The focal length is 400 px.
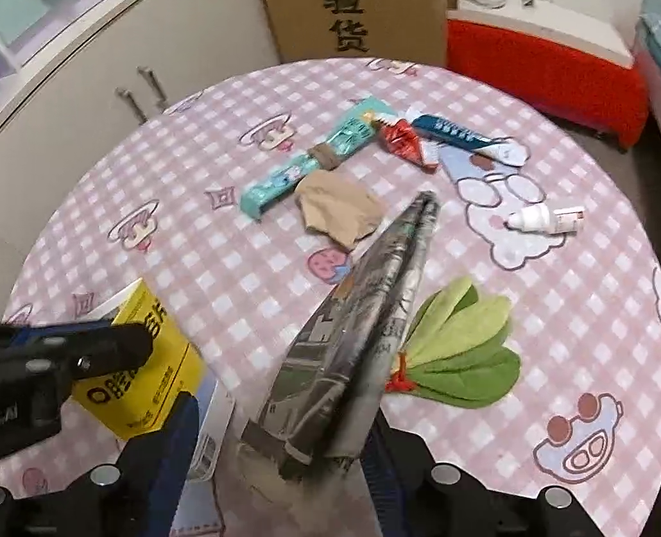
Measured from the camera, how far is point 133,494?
6.4cm

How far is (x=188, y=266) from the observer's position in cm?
27.8

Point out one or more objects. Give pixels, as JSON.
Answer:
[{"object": "folded newspaper", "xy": [356, 354]}]

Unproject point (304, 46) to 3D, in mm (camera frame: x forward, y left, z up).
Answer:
(992, 53, 627)

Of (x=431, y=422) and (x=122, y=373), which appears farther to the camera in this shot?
(x=431, y=422)

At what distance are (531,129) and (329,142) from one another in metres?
0.18

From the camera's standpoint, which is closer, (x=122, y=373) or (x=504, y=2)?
(x=122, y=373)

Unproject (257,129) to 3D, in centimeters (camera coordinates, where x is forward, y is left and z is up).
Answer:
(34.6, 6.4, 12.9)

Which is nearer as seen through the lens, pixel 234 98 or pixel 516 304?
pixel 516 304

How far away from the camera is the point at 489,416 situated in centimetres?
20.2

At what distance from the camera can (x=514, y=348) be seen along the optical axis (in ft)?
0.72

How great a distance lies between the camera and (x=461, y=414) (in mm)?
204

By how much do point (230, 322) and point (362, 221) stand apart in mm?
108

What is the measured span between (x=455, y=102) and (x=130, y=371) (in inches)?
13.37

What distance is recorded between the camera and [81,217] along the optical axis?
326 mm

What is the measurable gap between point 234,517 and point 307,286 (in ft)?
0.50

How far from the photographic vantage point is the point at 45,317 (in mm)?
272

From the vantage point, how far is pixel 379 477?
0.09m
